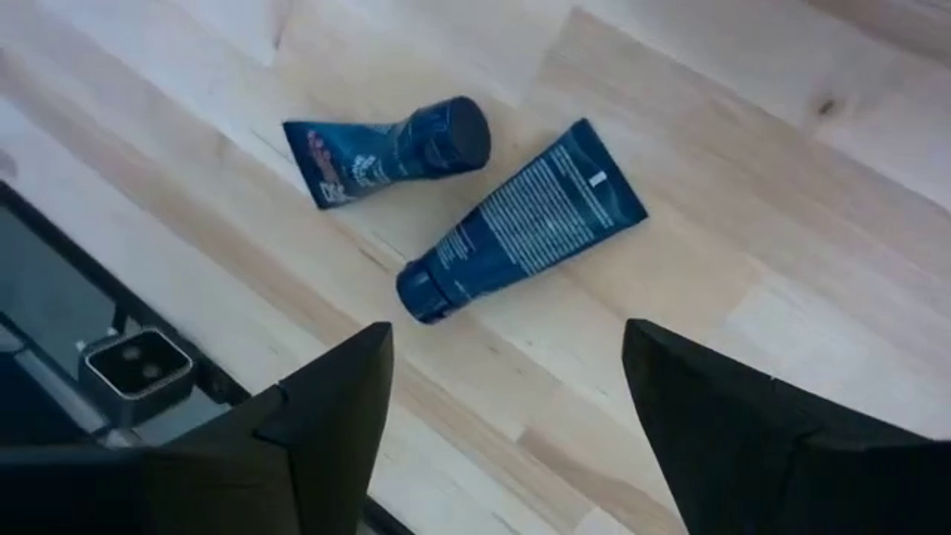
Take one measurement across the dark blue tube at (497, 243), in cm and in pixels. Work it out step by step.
Real size ≈ 10.2 cm
Edge pixels: (404, 304), (616, 167)
Apparent size = √((616 − 404)² + (304 − 167)²) = 252 px
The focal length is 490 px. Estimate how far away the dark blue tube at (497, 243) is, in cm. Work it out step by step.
Depth = focal length × real size ÷ apparent size = 490 × 10.2 ÷ 252 = 19.8 cm
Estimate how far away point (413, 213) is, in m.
0.229
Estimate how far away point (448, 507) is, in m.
0.266
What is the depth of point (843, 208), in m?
0.164
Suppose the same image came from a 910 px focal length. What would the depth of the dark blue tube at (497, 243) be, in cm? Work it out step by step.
Depth = focal length × real size ÷ apparent size = 910 × 10.2 ÷ 252 = 36.8 cm
